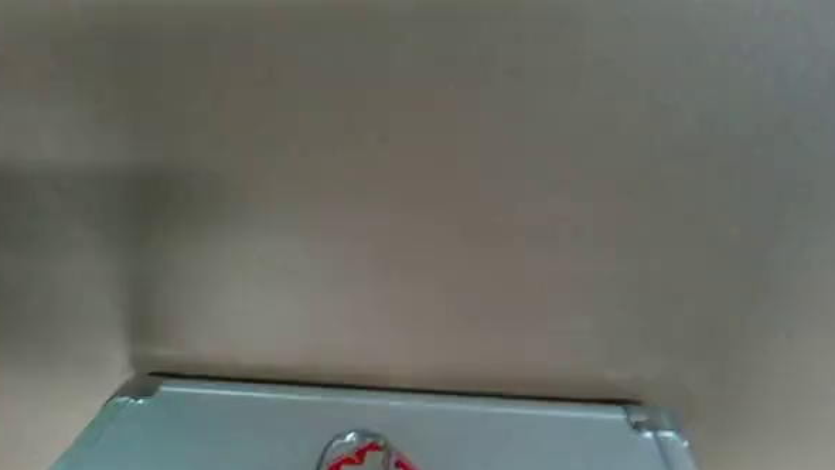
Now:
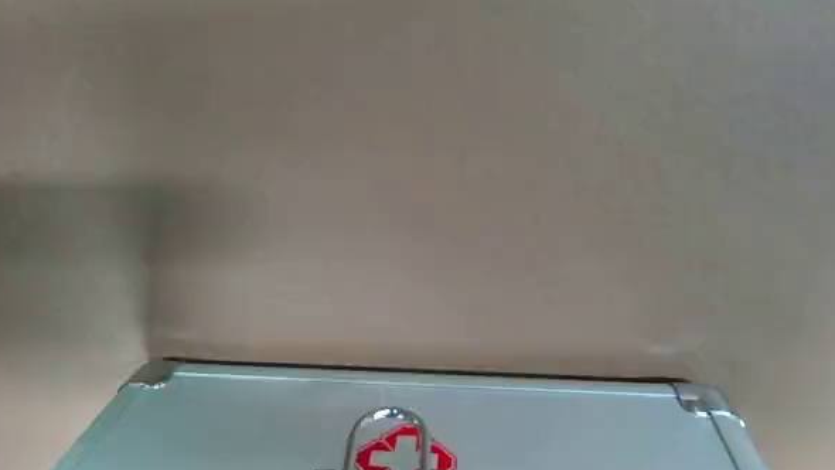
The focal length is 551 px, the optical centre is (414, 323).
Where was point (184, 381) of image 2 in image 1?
[167, 396]
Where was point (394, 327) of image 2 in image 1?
[366, 348]
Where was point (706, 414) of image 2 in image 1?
[652, 434]
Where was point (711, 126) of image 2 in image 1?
[655, 176]
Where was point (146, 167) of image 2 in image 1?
[134, 197]
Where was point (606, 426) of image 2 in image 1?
[559, 445]
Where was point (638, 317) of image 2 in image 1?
[592, 344]
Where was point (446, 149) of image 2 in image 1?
[415, 189]
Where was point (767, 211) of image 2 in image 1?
[707, 252]
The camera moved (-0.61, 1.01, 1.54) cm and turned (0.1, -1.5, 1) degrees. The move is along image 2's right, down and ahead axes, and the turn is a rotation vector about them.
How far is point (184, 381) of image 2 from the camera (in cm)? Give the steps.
Same point in image 1: (167, 396)
Lens distortion: small
Corrected for the turn = (167, 396) rotated by (-0.1, 1.5, -1) degrees = (185, 400)
Disparity in y = 400 − 381 = 19 px
Pixels from centre = 400 − 323 = 77 px
Depth = (focal length × move down − pixels from centre × move ahead) ÷ disparity = (551 × 1.01 − 77 × 1.54) ÷ 19 = (556.51 − 118.58) ÷ 19 = 437.93 ÷ 19 = 23.0 cm
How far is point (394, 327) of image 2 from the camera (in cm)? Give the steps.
Same point in image 1: (366, 348)
Lens distortion: small
Corrected for the turn = (366, 348) rotated by (-0.1, 1.5, -1) degrees = (381, 350)
Disparity in y = 350 − 327 = 23 px
Pixels from centre = 350 − 323 = 27 px
Depth = (focal length × move down − pixels from centre × move ahead) ÷ disparity = (551 × 1.01 − 27 × 1.54) ÷ 23 = (556.51 − 41.58) ÷ 23 = 514.93 ÷ 23 = 22.4 cm
